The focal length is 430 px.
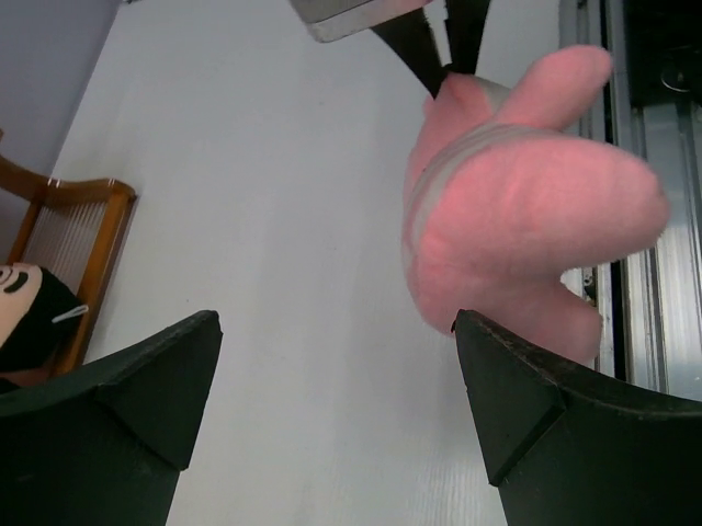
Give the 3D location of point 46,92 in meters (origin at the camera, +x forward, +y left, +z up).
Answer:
(0.649, 0.470, 0.270)

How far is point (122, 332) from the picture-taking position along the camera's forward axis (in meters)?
0.470

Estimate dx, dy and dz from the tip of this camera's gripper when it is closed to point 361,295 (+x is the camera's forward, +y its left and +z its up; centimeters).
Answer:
(22.4, -1.2, -0.6)

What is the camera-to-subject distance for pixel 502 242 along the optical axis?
0.448 ft

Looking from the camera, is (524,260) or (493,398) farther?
(524,260)

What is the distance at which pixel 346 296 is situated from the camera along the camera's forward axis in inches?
14.92

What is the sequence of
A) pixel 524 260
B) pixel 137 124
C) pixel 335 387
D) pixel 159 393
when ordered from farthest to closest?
pixel 137 124 > pixel 335 387 > pixel 524 260 > pixel 159 393

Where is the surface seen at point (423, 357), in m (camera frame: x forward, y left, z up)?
(0.334, -0.054, -0.069)

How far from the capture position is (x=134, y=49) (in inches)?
26.80

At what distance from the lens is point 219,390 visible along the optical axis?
1.298ft

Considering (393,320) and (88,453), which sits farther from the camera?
(393,320)

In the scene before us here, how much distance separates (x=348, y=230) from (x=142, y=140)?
366mm

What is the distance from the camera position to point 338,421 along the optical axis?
0.343 m

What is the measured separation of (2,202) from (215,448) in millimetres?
476

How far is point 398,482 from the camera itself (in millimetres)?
309

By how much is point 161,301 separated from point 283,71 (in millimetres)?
306

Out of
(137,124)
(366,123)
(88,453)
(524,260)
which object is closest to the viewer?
(88,453)

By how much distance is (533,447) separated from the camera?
86mm

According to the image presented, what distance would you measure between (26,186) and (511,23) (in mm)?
605

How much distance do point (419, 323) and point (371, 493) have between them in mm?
132

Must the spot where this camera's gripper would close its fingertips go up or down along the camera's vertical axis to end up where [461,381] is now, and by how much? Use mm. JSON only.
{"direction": "down", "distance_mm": 67}

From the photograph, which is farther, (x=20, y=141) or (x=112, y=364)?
(x=20, y=141)

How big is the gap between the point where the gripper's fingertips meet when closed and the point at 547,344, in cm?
7.6

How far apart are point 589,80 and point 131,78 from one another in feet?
2.267

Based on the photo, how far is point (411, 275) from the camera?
0.162 m

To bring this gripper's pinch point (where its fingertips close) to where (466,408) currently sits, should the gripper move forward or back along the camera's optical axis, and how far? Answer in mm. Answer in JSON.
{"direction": "forward", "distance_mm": 160}

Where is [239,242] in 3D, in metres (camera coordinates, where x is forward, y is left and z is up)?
(0.449, 0.120, 0.028)
